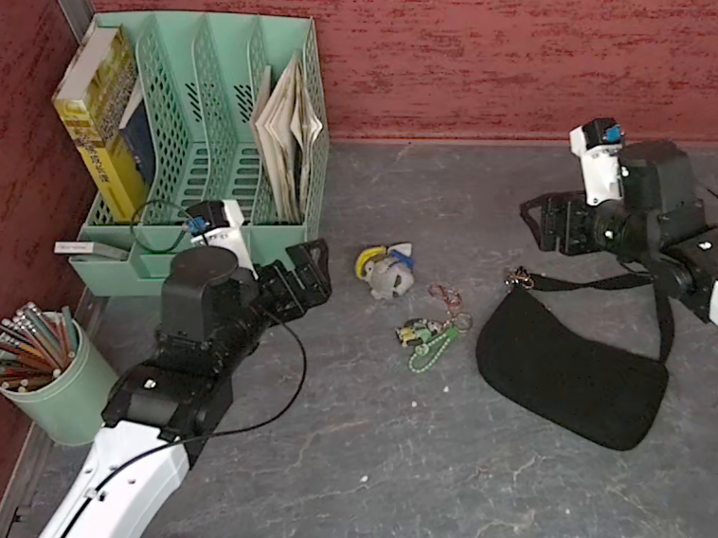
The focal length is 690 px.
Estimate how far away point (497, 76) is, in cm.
115.5
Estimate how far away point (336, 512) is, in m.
0.838
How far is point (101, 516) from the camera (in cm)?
47.4
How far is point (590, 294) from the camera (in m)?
1.043
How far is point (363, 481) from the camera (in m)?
0.862
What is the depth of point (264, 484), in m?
0.860
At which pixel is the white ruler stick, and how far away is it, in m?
(61, 247), 0.869 m
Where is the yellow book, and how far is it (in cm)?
(94, 94), 93.3 cm
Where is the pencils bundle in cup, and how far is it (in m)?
(28, 348), 0.827 m
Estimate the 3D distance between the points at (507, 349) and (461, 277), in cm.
13.9
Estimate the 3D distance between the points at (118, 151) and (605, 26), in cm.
76.4
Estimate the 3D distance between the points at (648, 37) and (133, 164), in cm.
83.0
